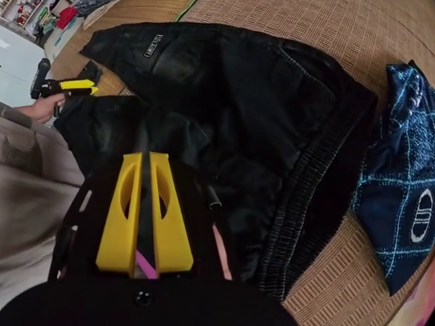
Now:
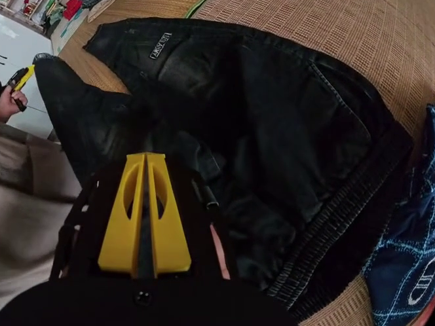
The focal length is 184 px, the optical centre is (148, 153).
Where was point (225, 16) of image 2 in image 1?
[207, 18]
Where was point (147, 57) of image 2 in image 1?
[141, 56]
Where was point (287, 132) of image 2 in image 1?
[262, 100]
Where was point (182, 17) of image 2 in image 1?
[171, 21]
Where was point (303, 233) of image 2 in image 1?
[288, 180]
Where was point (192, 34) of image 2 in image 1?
[180, 34]
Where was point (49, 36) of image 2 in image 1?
[42, 45]
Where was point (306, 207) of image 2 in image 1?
[286, 155]
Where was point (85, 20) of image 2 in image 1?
[80, 28]
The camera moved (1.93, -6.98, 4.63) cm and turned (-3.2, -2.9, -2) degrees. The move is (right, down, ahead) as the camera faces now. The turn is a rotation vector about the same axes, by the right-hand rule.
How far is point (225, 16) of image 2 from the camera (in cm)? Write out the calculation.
In image 1: (207, 18)
Lens distortion: too large to triangulate
Depth ≈ 34.8 cm
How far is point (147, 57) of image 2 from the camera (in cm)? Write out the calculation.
In image 1: (141, 56)
Lens distortion: too large to triangulate
Depth ≈ 46.6 cm
